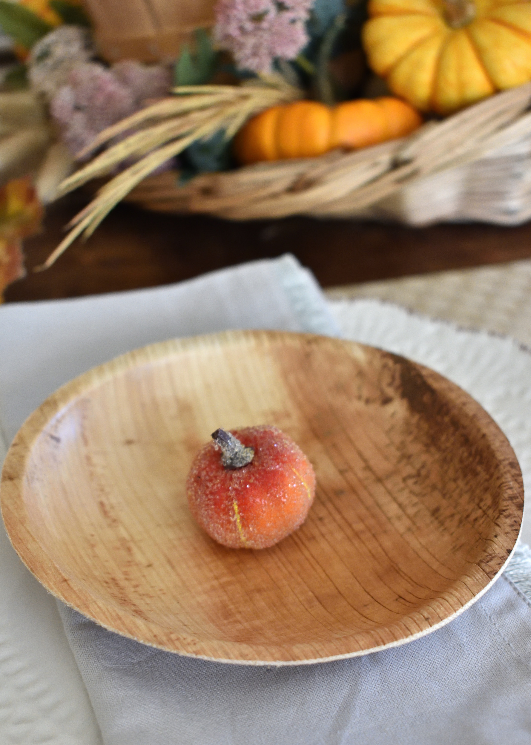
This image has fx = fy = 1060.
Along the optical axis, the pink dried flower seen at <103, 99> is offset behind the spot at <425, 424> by 0.124m.
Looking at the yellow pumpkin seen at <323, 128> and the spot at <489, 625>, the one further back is the yellow pumpkin seen at <323, 128>.
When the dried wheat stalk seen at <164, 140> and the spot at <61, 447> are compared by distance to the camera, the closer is the spot at <61, 447>.
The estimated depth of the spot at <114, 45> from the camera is 0.502m.
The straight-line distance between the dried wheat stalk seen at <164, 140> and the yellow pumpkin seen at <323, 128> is 0.071m.
